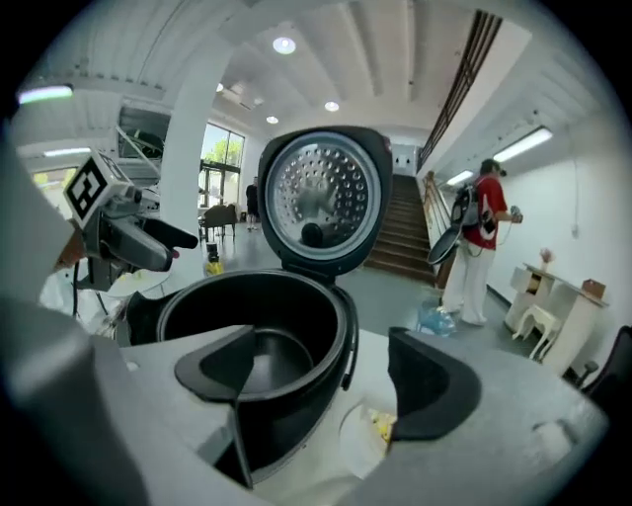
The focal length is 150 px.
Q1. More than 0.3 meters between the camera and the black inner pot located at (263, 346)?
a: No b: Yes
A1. a: No

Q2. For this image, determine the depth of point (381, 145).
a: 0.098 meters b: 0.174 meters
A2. b: 0.174 meters

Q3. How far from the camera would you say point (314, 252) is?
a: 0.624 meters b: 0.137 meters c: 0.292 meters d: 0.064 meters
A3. c: 0.292 meters

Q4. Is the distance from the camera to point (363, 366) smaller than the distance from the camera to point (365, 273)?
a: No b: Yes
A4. b: Yes

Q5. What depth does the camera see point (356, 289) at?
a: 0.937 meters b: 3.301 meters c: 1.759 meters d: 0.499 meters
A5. c: 1.759 meters

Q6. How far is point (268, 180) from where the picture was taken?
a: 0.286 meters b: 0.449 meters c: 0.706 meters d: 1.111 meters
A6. a: 0.286 meters

